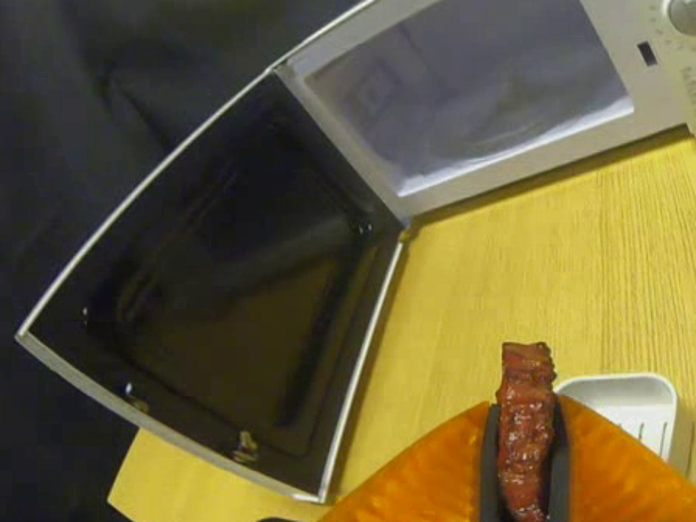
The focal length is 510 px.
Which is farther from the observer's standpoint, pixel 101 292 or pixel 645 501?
pixel 101 292

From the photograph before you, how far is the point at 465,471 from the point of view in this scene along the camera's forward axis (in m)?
0.105

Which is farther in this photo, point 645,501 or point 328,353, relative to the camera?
point 328,353

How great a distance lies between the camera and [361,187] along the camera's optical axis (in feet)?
1.676

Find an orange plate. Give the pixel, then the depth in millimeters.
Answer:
(432, 488), 99 millimeters

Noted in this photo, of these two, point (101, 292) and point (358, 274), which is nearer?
point (101, 292)

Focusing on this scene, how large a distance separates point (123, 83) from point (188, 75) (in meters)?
0.207

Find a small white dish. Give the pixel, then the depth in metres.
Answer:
(637,406), 0.228 metres

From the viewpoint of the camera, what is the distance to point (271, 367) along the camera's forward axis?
1.193ft

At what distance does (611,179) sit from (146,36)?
39.79 inches

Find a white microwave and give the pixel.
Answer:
(588, 30)

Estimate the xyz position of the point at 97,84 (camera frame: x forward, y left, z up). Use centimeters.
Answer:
(101.3, 61.7, 41.6)

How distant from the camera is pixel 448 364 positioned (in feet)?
1.224

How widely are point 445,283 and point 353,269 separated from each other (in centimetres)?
8.4

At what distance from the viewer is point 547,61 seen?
0.448 m

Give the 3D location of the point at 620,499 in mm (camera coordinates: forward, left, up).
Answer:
(80, -48, -56)

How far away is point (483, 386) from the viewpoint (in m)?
0.333

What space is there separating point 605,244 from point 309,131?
0.290m

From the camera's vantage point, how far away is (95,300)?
0.273 metres

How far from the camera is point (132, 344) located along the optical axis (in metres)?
0.285
